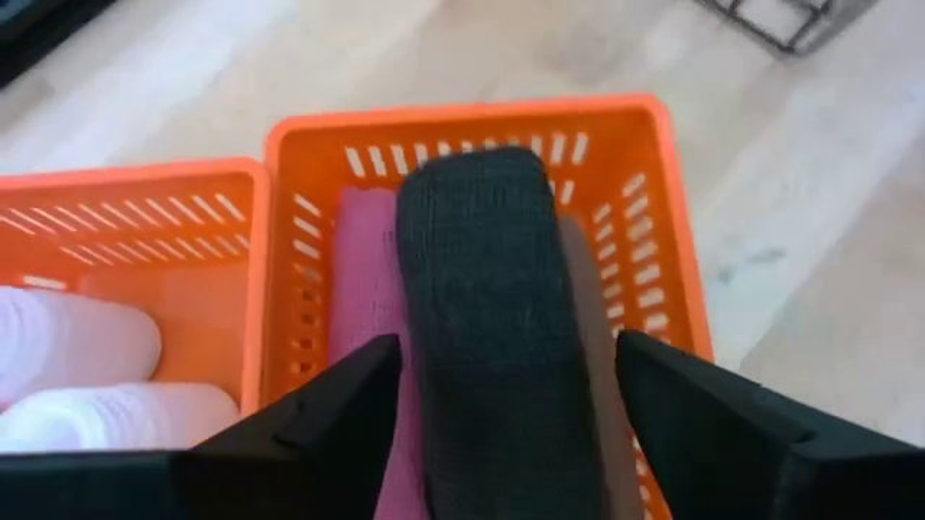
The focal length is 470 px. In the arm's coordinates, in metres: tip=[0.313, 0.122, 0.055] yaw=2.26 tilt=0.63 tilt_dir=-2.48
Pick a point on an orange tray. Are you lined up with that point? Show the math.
Orange tray: pixel (636, 217)
Spot straight below the gripper: (509, 346)
Offset right in the picture: about 0.039 m
Offset up in the picture: about 0.040 m
Picture right, in the arm's axes = (cos(yaw), sin(yaw)) = (cos(2.26), sin(2.26)) = (-0.636, 0.772)
Picture up, in the arm's axes = (-sin(yaw), cos(yaw)) = (-0.772, -0.636)
Move = offset right * picture right + offset up * picture up = 0.039 * (-0.636, 0.772) + 0.040 * (-0.772, -0.636) = (-0.056, 0.005) m
Target = tip + move = (0.313, 0.122) + (-0.056, 0.005) = (0.257, 0.127) m
Length of the move = sqrt((-0.056)^2 + 0.005^2) = 0.056 m
Lined up (within 0.02 m)? 0.056 >= 0.02, so no
